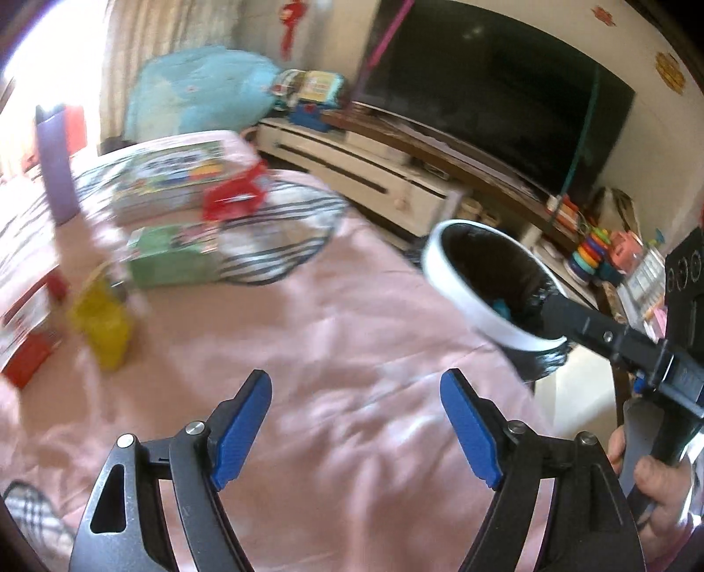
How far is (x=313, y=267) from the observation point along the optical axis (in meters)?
0.23

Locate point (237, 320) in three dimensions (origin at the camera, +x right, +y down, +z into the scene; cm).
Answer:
(-8.6, 1.3, 18.3)

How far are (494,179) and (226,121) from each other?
1.35 metres

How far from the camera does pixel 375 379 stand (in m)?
0.18

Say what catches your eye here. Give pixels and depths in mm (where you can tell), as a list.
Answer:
- yellow packet (104, 318)
- green box (171, 260): 175 mm
- red box (26, 357)
- pink blanket (352, 342): 192 mm
- red wrapper (233, 197): 228 mm
- purple bottle (55, 169)

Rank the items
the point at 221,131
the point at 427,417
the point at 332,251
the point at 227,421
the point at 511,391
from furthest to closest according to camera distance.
the point at 221,131 → the point at 332,251 → the point at 511,391 → the point at 427,417 → the point at 227,421

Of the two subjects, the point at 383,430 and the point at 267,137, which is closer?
the point at 383,430

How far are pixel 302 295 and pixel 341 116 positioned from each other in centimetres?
116.4

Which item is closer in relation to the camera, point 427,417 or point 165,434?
point 165,434

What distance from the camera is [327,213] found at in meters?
0.29

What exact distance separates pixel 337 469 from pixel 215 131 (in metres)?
0.63

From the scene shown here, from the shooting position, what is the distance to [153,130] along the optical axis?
1.02 metres

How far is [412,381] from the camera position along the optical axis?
18.1 centimetres

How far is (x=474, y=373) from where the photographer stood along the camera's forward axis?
0.627 feet

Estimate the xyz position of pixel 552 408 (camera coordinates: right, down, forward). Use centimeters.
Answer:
(60.0, 32.6, 62.0)

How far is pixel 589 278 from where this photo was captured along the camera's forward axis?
0.74 meters

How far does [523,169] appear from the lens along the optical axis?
864mm

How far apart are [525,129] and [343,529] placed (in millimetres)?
1244
